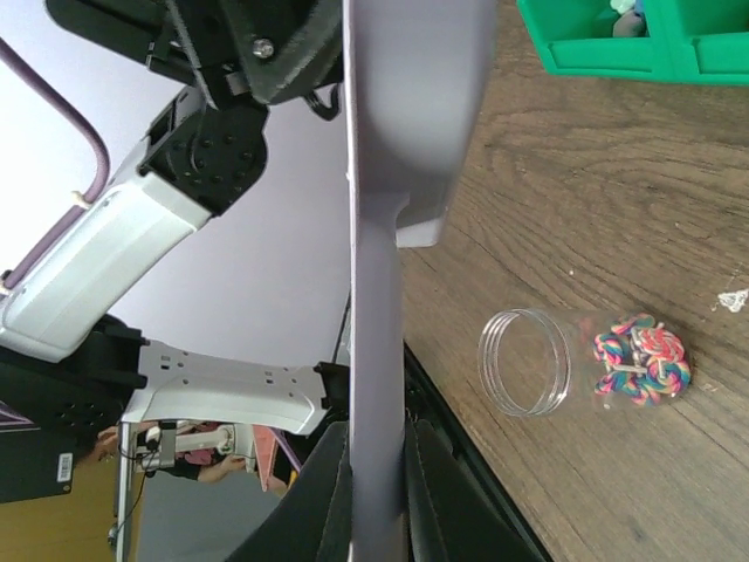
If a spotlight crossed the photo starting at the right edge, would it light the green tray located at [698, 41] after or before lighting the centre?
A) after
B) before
B
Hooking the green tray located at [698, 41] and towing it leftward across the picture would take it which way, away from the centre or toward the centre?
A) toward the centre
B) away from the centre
A
